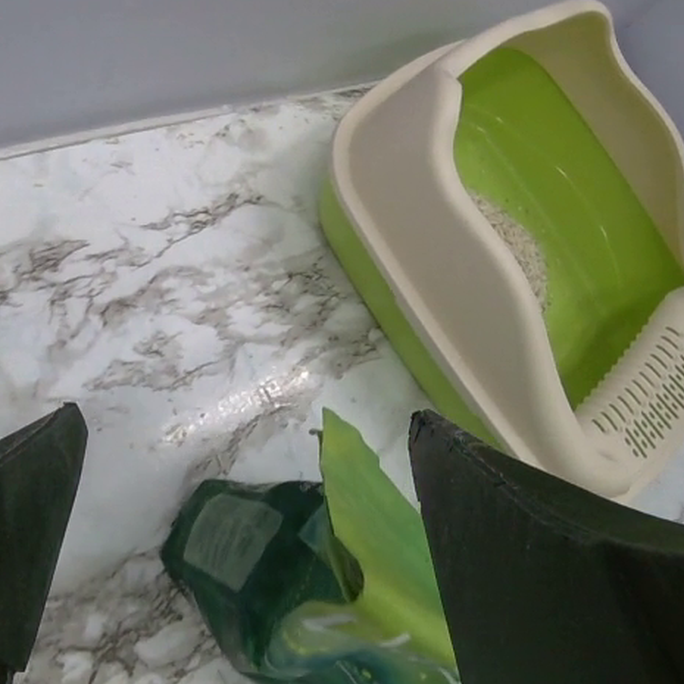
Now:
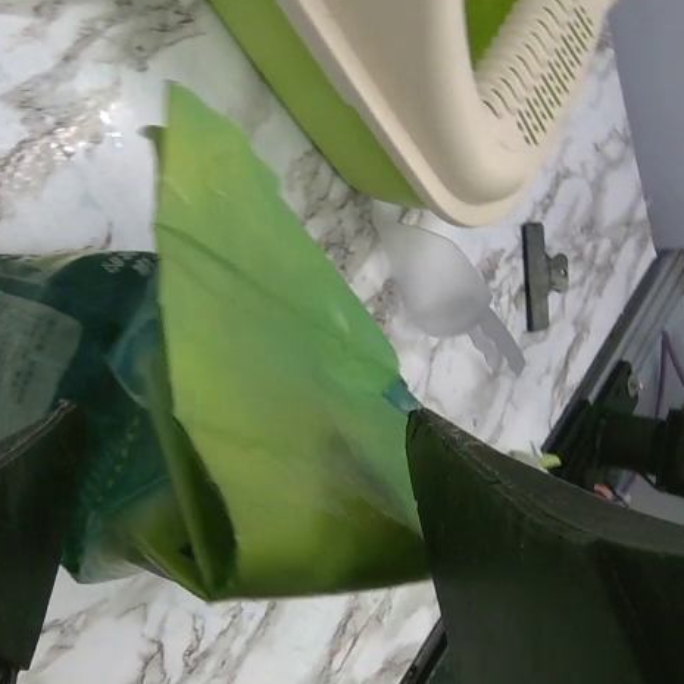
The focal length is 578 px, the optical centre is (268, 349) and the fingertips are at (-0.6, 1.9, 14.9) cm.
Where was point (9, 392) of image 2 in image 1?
[235, 550]
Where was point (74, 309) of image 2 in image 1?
[280, 507]
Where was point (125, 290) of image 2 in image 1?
[310, 501]
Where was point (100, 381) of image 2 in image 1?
[291, 549]
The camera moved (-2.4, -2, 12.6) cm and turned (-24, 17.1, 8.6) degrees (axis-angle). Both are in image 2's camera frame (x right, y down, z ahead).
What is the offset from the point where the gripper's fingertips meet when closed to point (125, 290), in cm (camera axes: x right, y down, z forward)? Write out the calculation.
Match in image 1: (310, 501)
Lens distortion: too large to triangulate
Depth by eye ≈ 15.2 cm
Right of the camera = (x - centre x) · depth / focal length = (125 - 268) · 15.2 / 578 = -3.8 cm
Down from the camera = (y - centre y) · depth / focal length = (290 - 349) · 15.2 / 578 = -1.6 cm
From the fingertips = (right, down, depth) - fingertips = (-3.8, -1.6, 15.2) - (-0.6, 1.9, 14.9) = (-3.2, -3.5, 0.3) cm
Is that point where the fingertips would close? no
